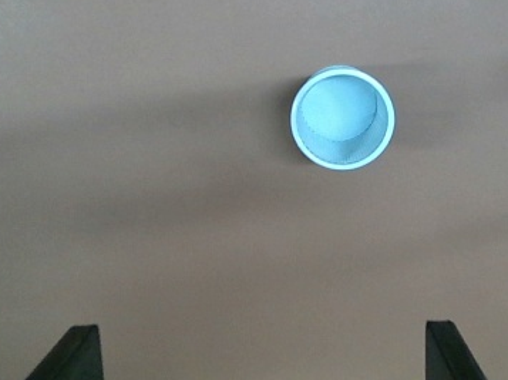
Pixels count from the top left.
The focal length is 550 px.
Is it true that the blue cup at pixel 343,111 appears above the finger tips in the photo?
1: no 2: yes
2
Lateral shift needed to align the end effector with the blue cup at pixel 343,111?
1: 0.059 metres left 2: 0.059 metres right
2
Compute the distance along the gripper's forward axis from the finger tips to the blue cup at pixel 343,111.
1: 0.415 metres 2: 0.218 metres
1
